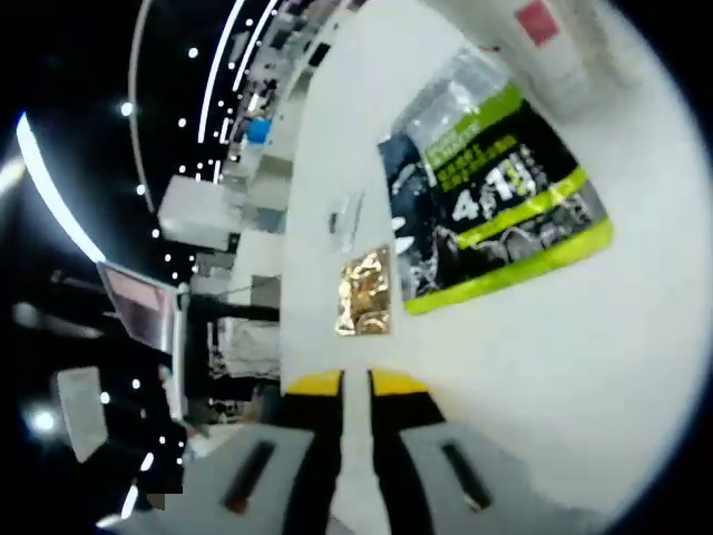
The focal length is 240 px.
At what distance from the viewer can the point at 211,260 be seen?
488.2 centimetres

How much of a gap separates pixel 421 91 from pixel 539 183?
131mm

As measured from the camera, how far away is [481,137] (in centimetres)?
9.6

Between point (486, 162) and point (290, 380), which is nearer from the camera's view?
point (486, 162)

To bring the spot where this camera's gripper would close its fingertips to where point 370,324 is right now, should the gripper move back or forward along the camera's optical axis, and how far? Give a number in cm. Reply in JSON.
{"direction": "forward", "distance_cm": 3.8}

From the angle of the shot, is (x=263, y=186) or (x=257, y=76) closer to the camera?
(x=263, y=186)

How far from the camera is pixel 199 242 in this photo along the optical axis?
413.2 cm

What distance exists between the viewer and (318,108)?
0.433m

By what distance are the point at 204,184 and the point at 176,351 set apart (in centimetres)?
487.8

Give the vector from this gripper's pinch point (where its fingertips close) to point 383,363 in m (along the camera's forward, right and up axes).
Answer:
(0.021, 0.007, -0.011)

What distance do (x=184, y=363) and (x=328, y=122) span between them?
0.464 m

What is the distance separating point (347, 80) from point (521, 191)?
0.380 meters

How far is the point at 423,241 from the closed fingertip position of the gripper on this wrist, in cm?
7.5

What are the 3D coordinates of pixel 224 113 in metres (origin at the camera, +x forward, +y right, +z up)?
(3.965, -3.135, 3.608)

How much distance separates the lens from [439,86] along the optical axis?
125 mm

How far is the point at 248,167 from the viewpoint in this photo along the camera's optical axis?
288.5cm

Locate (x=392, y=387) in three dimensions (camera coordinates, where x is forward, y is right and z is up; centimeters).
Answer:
(9.5, 1.6, -5.5)

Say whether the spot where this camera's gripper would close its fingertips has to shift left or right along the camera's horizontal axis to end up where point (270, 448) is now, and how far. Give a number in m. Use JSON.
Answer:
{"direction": "left", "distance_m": 0.036}

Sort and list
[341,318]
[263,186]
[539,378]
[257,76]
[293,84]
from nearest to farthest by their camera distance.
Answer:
[539,378], [341,318], [293,84], [263,186], [257,76]

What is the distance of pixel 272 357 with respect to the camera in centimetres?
156.2

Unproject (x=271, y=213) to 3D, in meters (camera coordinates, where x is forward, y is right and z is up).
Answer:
(3.883, -1.527, 0.930)

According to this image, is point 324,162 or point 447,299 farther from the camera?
point 324,162

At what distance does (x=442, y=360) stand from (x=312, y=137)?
0.450 meters

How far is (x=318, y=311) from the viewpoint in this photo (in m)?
0.250

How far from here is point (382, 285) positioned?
162mm

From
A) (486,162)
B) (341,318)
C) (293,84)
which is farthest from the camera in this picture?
(293,84)

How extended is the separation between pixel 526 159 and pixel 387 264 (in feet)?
0.366
